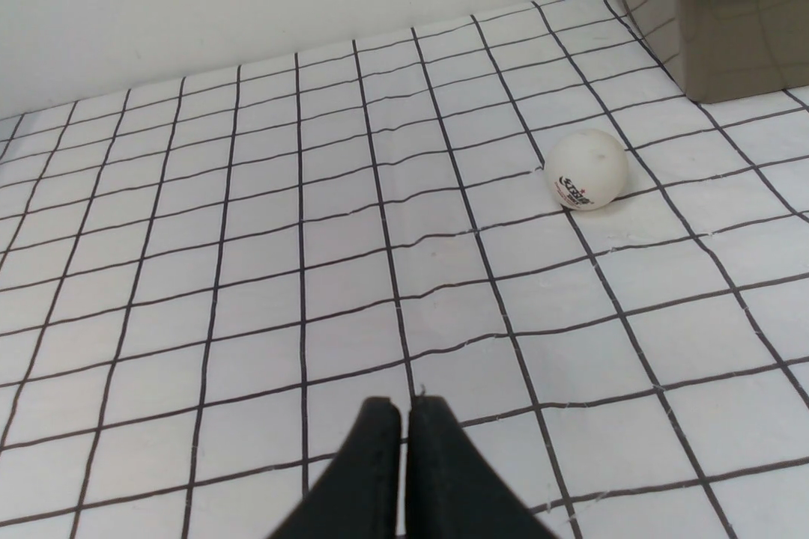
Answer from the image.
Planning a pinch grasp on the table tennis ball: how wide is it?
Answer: From the image, the width of the table tennis ball is estimated at 3.7 cm.
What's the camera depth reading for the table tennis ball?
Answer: The scene depth at the table tennis ball is 31.9 cm.
